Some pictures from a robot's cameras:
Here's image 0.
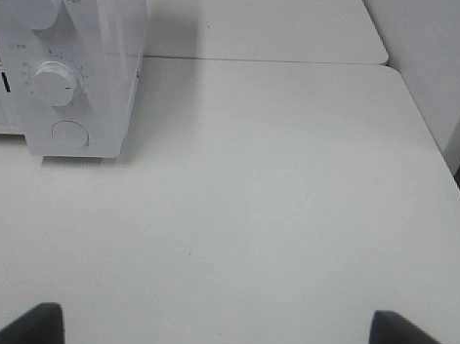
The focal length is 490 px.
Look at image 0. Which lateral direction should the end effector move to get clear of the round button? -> right
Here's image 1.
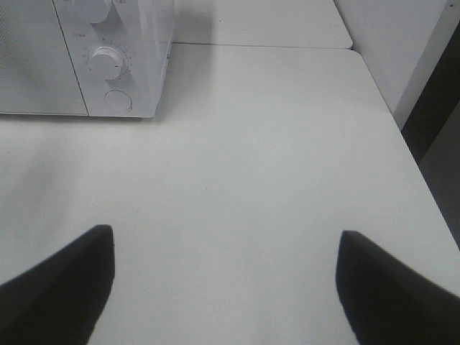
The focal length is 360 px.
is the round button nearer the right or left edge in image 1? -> left
